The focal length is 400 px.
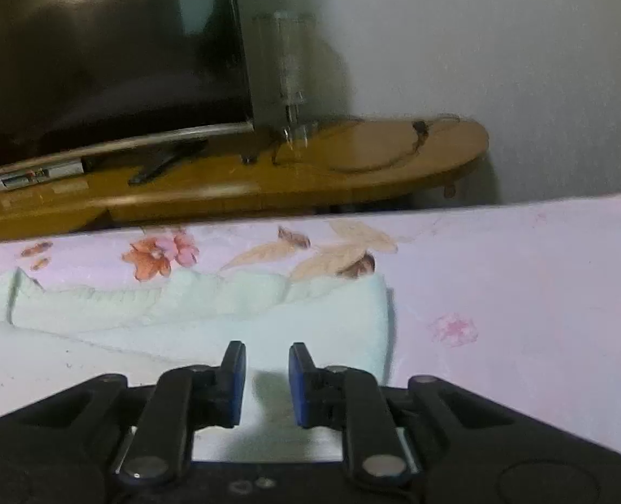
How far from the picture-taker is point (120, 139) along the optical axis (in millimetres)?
729

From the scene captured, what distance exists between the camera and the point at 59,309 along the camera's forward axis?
0.764 feet

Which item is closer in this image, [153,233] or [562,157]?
[153,233]

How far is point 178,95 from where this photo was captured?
0.688 m

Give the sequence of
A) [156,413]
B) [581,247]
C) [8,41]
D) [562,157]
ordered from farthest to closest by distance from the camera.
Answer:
[562,157], [8,41], [581,247], [156,413]

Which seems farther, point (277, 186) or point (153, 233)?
point (277, 186)

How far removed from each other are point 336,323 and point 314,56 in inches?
32.36

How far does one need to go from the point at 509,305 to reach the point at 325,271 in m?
0.115

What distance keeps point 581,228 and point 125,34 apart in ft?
2.522

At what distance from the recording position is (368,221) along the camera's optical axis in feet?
1.028

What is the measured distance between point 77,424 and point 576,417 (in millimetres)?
188

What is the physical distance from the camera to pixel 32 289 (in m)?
0.252

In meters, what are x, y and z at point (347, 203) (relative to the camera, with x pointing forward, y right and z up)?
(0.618, 0.058, 0.074)

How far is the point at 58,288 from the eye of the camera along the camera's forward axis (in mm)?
258

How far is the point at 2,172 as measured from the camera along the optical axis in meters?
0.745

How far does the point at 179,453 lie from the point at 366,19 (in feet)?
3.156

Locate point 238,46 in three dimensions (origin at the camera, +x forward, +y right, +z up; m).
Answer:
(0.645, -0.119, 0.364)

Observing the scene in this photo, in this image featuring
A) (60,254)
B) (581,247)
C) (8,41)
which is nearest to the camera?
(581,247)

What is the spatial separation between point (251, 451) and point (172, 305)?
118mm

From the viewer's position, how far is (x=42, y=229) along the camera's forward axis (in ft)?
2.049

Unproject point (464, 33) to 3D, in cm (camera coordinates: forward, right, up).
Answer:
(82.0, 38.2, 51.8)

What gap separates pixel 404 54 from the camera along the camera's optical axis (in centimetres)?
85.6

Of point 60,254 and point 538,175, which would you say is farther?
point 538,175
